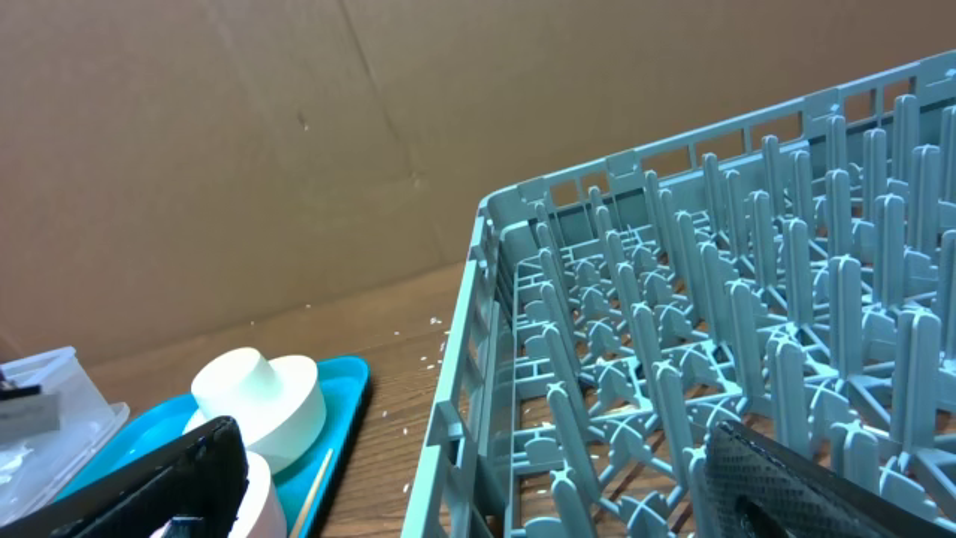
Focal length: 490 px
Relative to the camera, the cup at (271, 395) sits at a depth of 39 cm.
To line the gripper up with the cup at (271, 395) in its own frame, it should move 17 cm to the left and 19 cm down.
